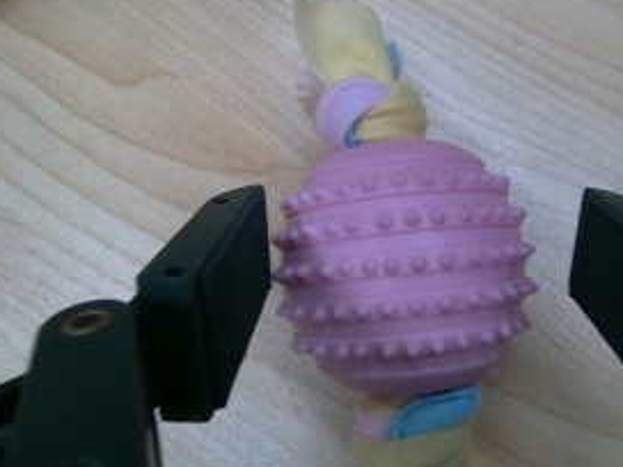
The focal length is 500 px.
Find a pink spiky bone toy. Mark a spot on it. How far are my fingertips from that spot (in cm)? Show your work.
Where the fingertips would meet: pixel (418, 241), depth ≈ 11.2 cm
Pink spiky bone toy: pixel (401, 243), depth ≈ 8.5 cm
Ahead = object depth - fingertip depth = 8.5 - 11.2 = -2.7 cm
Right of the fingertips ≈ -0.5 cm
Down from the fingertips ≈ -0.2 cm
Total distance = sqrt(ahead^2 + right^2 + down^2) = sqrt((-2.7)^2 + (-0.5)^2 + (-0.2)^2) = 2.8 cm
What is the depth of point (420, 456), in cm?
8.8
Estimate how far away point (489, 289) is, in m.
0.09
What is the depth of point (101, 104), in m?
0.15
